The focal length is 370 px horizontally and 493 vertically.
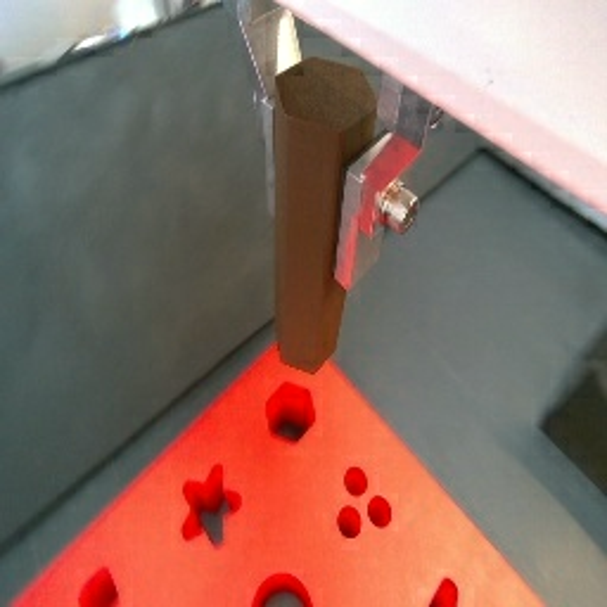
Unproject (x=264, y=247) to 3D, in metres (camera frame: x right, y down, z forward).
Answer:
(-0.030, -0.041, 0.351)

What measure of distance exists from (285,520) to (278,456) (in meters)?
0.031

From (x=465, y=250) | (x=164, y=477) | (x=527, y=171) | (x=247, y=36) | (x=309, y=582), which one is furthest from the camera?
(x=527, y=171)

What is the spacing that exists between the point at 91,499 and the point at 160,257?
15.0 cm

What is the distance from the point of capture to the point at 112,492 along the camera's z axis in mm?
284

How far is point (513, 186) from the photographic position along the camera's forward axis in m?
0.471

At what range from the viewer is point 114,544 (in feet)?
0.728

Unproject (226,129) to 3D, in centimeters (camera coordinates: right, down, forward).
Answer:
(-6.2, -11.7, 32.6)

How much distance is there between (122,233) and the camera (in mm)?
289

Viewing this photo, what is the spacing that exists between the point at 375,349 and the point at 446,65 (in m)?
0.288

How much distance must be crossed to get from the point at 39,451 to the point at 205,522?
0.420 ft

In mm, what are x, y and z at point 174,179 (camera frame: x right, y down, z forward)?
(-101, -79, 307)

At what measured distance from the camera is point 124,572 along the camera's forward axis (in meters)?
0.215

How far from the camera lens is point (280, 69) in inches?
5.19

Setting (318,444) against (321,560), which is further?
(318,444)

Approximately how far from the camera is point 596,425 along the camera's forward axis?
27.4cm

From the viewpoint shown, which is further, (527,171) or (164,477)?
(527,171)

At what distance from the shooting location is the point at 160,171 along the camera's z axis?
0.986 ft

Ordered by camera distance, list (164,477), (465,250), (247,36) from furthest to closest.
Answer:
1. (465,250)
2. (164,477)
3. (247,36)

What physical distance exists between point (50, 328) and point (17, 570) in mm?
128

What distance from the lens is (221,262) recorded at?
0.331 metres

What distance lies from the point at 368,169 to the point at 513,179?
0.454 m

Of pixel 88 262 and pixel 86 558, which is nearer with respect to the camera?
pixel 86 558
